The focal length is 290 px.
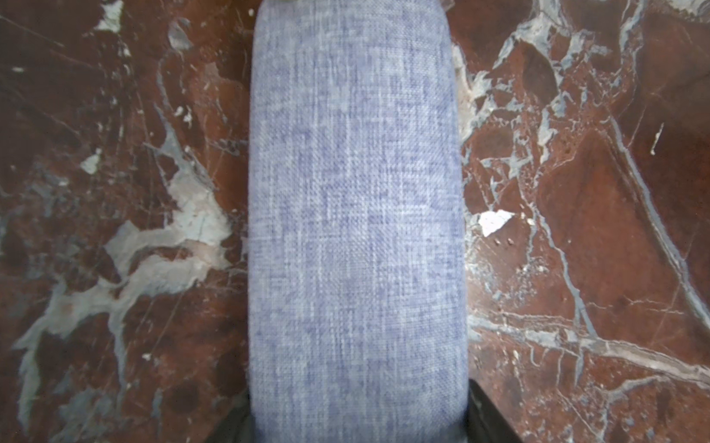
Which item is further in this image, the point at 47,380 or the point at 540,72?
the point at 540,72

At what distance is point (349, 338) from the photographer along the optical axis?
0.237ft

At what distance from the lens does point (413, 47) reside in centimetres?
8.4

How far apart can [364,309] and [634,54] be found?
0.608 feet

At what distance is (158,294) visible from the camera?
0.099 meters

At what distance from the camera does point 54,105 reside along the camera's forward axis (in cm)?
10.2

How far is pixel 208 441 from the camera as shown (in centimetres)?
7.6

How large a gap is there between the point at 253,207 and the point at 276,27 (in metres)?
0.048

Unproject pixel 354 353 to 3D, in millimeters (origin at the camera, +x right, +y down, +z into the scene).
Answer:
(0, 31, 72)

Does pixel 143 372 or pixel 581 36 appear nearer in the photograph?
pixel 143 372

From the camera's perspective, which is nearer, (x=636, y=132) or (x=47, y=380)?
(x=47, y=380)

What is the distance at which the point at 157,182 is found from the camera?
4.08 inches

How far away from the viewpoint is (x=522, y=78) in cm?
13.2

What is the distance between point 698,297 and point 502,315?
107mm

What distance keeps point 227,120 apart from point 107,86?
1.59 inches

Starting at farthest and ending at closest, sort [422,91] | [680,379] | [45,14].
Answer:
[680,379], [45,14], [422,91]

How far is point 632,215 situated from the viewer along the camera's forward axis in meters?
0.133

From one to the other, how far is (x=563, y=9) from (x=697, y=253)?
5.13 inches

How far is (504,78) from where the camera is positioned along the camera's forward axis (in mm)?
130

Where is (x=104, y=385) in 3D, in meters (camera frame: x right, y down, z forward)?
(-0.081, 0.050, 0.094)

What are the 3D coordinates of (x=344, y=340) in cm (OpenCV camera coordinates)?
(-0.2, 2.8, 7.2)

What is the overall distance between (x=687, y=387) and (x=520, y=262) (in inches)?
4.00

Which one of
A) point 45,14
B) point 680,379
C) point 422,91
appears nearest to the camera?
point 422,91
